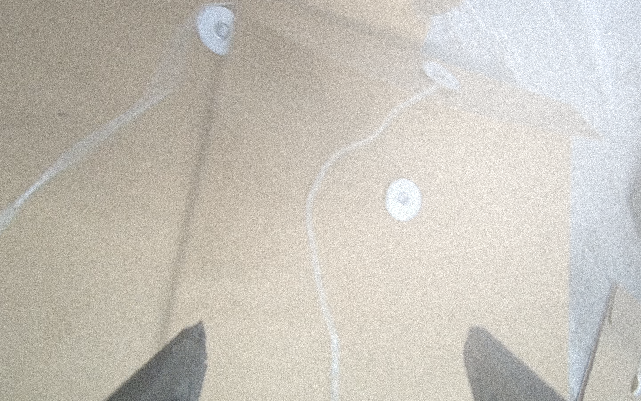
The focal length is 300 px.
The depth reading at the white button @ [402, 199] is eight inches.
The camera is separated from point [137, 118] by six inches.
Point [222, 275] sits seven inches from the camera.
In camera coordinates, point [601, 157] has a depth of twelve inches.
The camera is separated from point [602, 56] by twelve inches.
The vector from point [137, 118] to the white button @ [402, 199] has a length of seven inches.
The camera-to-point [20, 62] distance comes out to five inches.
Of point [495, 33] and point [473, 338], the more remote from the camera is point [495, 33].
